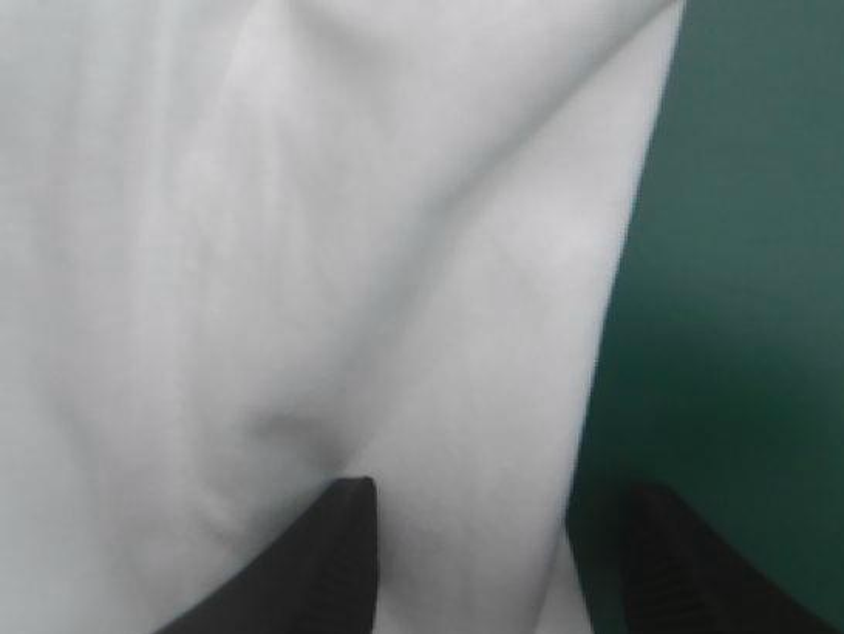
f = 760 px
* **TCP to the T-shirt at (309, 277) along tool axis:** 1.3 cm.
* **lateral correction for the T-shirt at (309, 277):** Left.
